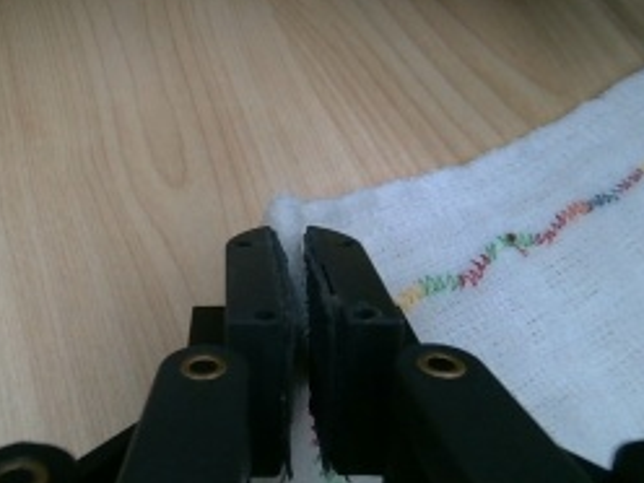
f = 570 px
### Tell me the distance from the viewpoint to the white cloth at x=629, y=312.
14.3 cm

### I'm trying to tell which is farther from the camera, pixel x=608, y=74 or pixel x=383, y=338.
pixel x=608, y=74

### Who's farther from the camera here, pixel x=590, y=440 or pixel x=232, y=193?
pixel x=232, y=193

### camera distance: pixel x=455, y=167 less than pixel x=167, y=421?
no

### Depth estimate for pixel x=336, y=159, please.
15.6 cm

